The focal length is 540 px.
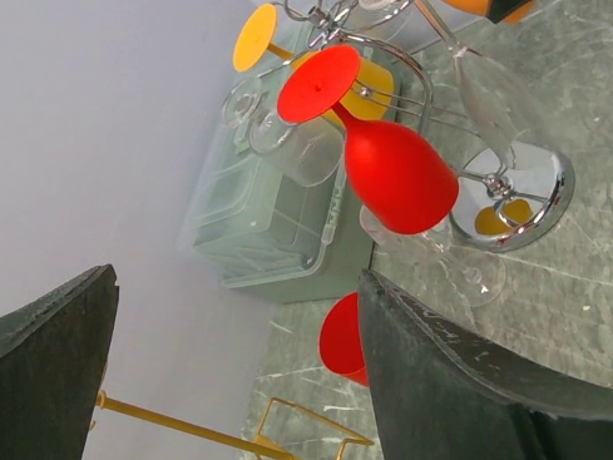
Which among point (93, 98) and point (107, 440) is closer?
point (107, 440)

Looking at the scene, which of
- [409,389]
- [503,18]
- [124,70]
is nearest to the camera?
[409,389]

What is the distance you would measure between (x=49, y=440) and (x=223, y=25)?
927mm

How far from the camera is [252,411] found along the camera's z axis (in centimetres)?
82.2

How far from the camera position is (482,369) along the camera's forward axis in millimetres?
84

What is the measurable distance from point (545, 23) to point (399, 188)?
45.6cm

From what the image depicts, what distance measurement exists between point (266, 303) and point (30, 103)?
0.466 metres

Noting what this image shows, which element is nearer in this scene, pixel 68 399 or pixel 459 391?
pixel 459 391

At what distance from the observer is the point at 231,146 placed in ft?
2.631

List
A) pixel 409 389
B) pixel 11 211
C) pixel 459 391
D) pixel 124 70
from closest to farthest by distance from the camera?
pixel 459 391, pixel 409 389, pixel 11 211, pixel 124 70

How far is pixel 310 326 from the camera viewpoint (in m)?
0.816

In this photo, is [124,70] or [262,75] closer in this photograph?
[262,75]

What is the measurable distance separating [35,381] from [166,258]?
711 mm

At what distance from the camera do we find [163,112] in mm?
821

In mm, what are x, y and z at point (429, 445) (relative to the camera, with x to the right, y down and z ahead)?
(20, 35, 90)

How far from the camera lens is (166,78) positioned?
32.80 inches

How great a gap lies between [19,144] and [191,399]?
1.393 feet

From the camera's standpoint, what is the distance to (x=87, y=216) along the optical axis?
715 mm

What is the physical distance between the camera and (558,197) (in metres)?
0.618

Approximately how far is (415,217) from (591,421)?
1.462 feet

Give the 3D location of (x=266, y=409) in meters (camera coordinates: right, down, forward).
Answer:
(-0.061, 0.263, 0.800)

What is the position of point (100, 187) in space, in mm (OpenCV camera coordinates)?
(-289, -60, 734)

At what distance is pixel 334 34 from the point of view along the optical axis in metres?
0.444
